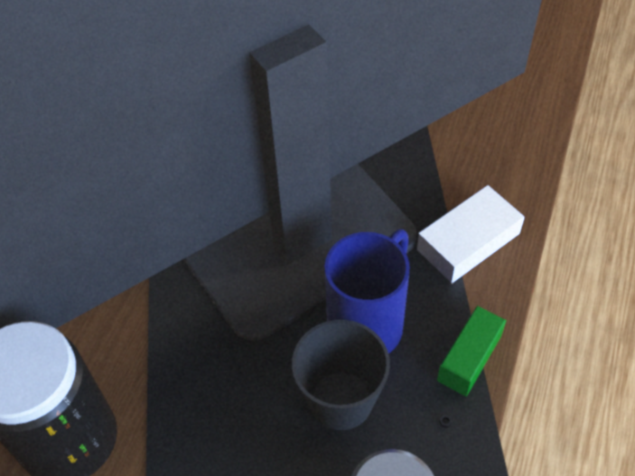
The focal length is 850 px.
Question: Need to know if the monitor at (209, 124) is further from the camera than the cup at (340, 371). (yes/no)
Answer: no

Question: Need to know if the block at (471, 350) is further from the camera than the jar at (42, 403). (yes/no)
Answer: yes

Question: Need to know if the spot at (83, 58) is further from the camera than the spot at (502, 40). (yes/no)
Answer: no

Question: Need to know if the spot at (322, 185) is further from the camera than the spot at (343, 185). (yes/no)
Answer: no

